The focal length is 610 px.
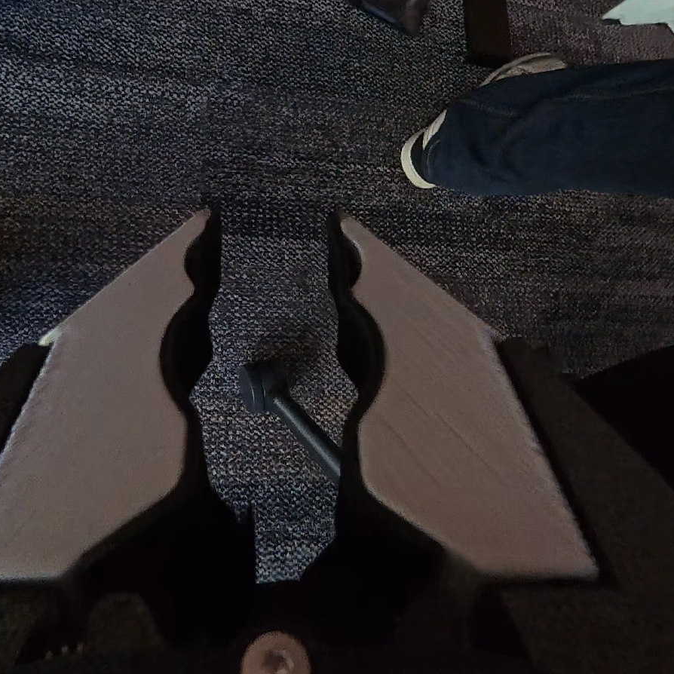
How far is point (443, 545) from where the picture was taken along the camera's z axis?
70 millimetres

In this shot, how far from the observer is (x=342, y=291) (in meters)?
0.12

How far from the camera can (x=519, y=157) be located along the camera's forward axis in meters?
0.63

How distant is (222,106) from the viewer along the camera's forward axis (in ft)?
2.59

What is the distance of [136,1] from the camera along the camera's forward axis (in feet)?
2.52

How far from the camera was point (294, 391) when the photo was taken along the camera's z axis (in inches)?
30.45

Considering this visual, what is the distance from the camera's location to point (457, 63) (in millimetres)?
933

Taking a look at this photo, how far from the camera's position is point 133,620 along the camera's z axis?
60 millimetres

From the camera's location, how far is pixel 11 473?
72mm

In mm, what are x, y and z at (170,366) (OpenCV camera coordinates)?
(-25, 4, 89)

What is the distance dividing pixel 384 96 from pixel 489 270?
0.985 feet

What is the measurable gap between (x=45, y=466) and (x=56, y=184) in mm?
732

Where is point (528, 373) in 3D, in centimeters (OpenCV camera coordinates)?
(2.7, 0.4, 9.3)

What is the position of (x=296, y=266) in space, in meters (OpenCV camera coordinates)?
(-0.058, -0.100, 0.797)
